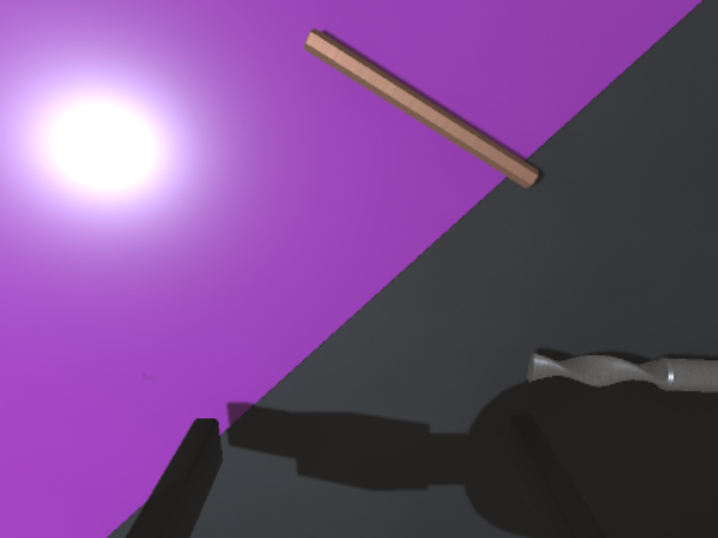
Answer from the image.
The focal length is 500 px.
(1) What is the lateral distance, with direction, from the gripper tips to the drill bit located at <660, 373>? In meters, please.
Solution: It comes to 0.10 m right.
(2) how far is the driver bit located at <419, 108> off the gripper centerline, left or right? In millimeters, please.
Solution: Maybe 16 mm right.
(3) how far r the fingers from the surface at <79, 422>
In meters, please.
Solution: 0.11 m from the fingertips.
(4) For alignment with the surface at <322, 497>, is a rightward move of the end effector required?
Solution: no
